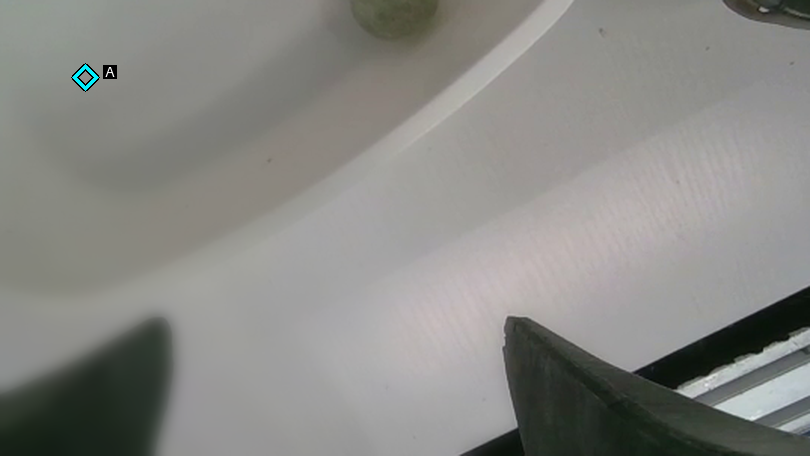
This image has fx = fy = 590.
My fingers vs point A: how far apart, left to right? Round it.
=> 12 centimetres to the left.
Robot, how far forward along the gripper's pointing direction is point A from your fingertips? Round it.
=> 15 centimetres.
